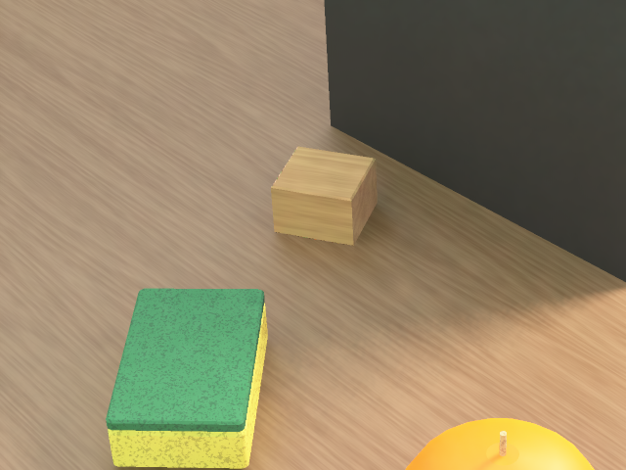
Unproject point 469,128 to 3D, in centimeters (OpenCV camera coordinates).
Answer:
(8.0, -5.4, 80.1)

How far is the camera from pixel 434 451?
58.0 centimetres

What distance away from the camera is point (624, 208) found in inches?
29.21

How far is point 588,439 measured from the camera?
67.9 cm

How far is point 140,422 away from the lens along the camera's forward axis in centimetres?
66.1

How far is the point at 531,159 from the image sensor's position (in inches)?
30.55

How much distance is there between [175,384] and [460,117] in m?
0.222

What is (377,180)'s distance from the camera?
0.845 m

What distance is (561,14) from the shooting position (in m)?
0.716

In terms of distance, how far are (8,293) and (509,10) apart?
28.3cm

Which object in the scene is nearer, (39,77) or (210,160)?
(210,160)

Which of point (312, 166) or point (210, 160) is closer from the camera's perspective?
point (312, 166)

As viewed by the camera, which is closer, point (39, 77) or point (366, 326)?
point (366, 326)

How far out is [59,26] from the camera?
100.3 centimetres

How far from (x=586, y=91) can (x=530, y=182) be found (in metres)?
0.073

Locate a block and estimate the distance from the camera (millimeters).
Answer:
(324, 195), 786 millimeters

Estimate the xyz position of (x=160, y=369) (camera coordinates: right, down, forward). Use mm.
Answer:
(-67, 59, 687)

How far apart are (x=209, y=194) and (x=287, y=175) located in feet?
0.198
